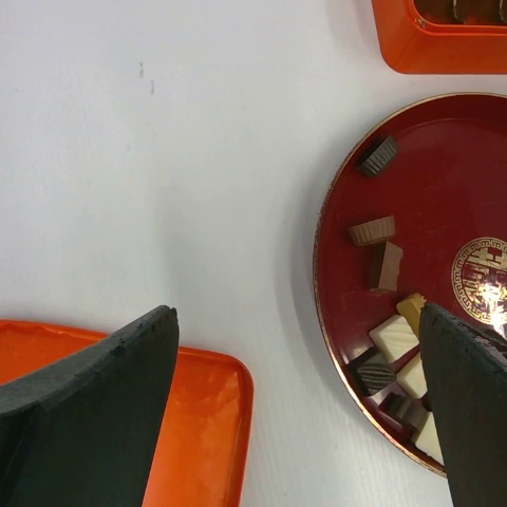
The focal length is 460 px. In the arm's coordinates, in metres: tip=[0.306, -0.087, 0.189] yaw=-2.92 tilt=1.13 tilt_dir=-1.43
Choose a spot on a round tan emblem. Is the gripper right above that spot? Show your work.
Round tan emblem: at (490, 271)
Spot straight below the gripper: (255, 340)
Error right in the picture ≈ 0.186 m
Error up in the picture ≈ 0.053 m
Picture right, in the arm's axes = (cos(yaw), sin(yaw)) = (cos(-2.92), sin(-2.92)) = (-0.976, -0.220)
Picture up, in the arm's axes = (-sin(yaw), cos(yaw)) = (0.220, -0.976)
Move = error right × picture right + error up × picture up = 0.186 × (-0.976, -0.220) + 0.053 × (0.220, -0.976) = (-0.170, -0.093) m
Goal = tip + move = (0.306, -0.087) + (-0.170, -0.093) = (0.136, -0.180) m
Length of the move = √((-0.170)² + (-0.093)²) = 0.194 m
Lined up (within 0.02 m)? 0.194 ≥ 0.02, so no
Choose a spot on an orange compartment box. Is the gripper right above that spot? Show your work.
Orange compartment box: at (425, 47)
Spot straight below the gripper: (255, 340)
Error right in the picture ≈ 0.127 m
Error up in the picture ≈ 0.226 m
Picture right, in the arm's axes = (cos(yaw), sin(yaw)) = (cos(-2.92), sin(-2.92)) = (-0.976, -0.220)
Picture up, in the arm's axes = (-sin(yaw), cos(yaw)) = (0.220, -0.976)
Move = error right × picture right + error up × picture up = 0.127 × (-0.976, -0.220) + 0.226 × (0.220, -0.976) = (-0.074, -0.249) m
Goal = tip + move = (0.306, -0.087) + (-0.074, -0.249) = (0.232, -0.336) m
Length of the move = √((-0.074)² + (-0.249)²) = 0.260 m
Lined up (within 0.02 m)? 0.260 ≥ 0.02, so no
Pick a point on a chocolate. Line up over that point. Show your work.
Chocolate: at (387, 254)
Spot straight below the gripper: (255, 340)
Error right in the picture ≈ 0.092 m
Error up in the picture ≈ 0.060 m
Picture right, in the arm's axes = (cos(yaw), sin(yaw)) = (cos(-2.92), sin(-2.92)) = (-0.976, -0.220)
Picture up, in the arm's axes = (-sin(yaw), cos(yaw)) = (0.220, -0.976)
Move = error right × picture right + error up × picture up = 0.092 × (-0.976, -0.220) + 0.060 × (0.220, -0.976) = (-0.077, -0.079) m
Goal = tip + move = (0.306, -0.087) + (-0.077, -0.079) = (0.229, -0.166) m
Length of the move = √((-0.077)² + (-0.079)²) = 0.110 m
Lined up before the move (within 0.02 m)? 0.110 ≥ 0.02, so no
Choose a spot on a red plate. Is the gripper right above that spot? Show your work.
Red plate: at (499, 182)
Spot straight below the gripper: (255, 340)
Error right in the picture ≈ 0.202 m
Error up in the picture ≈ 0.131 m
Picture right, in the arm's axes = (cos(yaw), sin(yaw)) = (cos(-2.92), sin(-2.92)) = (-0.976, -0.220)
Picture up, in the arm's axes = (-sin(yaw), cos(yaw)) = (0.220, -0.976)
Move = error right × picture right + error up × picture up = 0.202 × (-0.976, -0.220) + 0.131 × (0.220, -0.976) = (-0.168, -0.172) m
Goal = tip + move = (0.306, -0.087) + (-0.168, -0.172) = (0.138, -0.259) m
Length of the move = √((-0.168)² + (-0.172)²) = 0.240 m
Lined up (within 0.02 m)? 0.240 ≥ 0.02, so no
